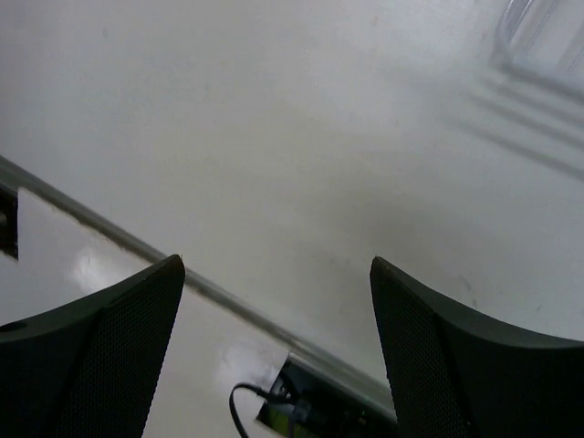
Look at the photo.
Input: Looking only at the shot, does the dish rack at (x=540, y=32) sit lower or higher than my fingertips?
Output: Higher
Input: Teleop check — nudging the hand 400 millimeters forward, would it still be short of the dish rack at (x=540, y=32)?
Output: No
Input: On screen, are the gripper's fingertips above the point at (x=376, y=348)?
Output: Yes
